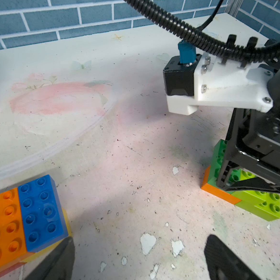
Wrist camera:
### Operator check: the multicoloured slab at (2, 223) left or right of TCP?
I'm going with left.

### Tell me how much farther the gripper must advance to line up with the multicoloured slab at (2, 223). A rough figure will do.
I'd say 2 inches.

